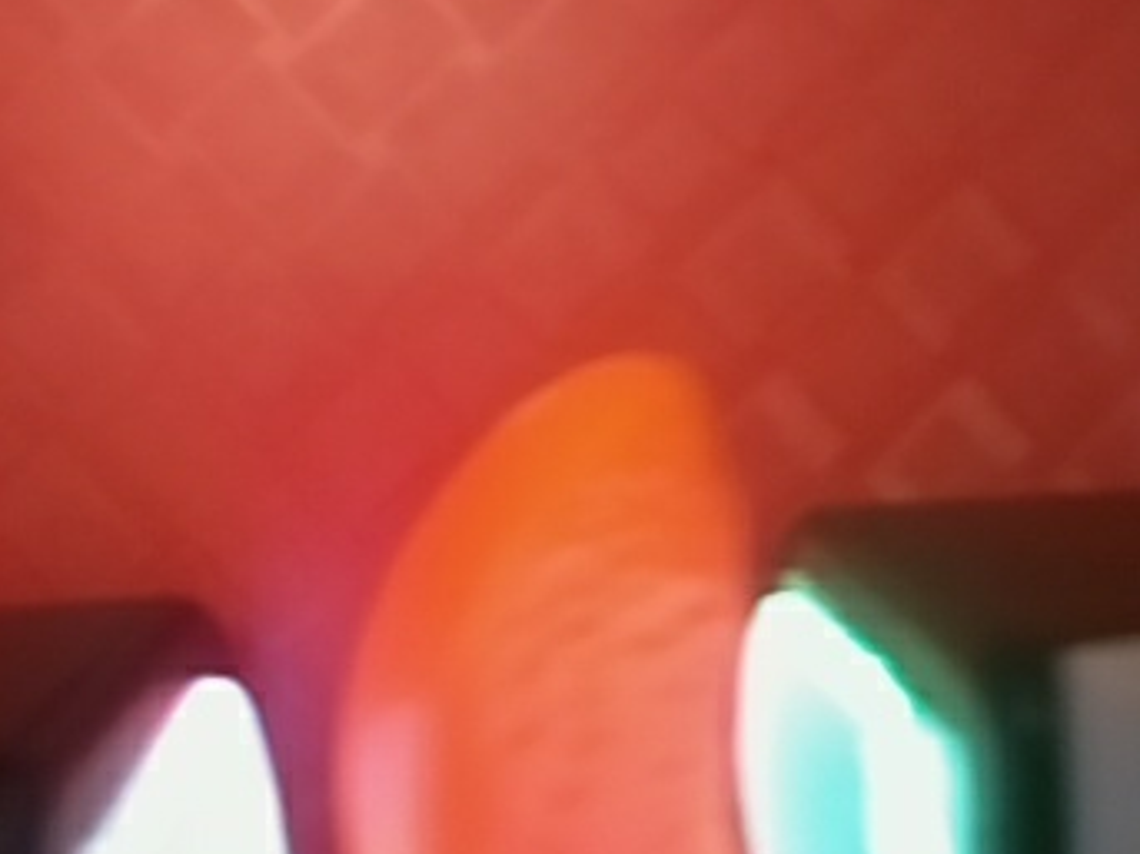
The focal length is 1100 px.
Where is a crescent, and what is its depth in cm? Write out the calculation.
Location: (553, 752)
Edge pixels: (336, 737), (736, 702)
Span in the image = sqrt((736 - 336)**2 + (737 - 702)**2) = 402 px
Physical span ~ 2.3 cm
Depth = focal length * physical span / span in the image = 1100 * 2.3 / 402 = 6.3 cm
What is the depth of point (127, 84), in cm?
6.4
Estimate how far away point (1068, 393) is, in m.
0.07
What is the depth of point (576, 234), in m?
0.07
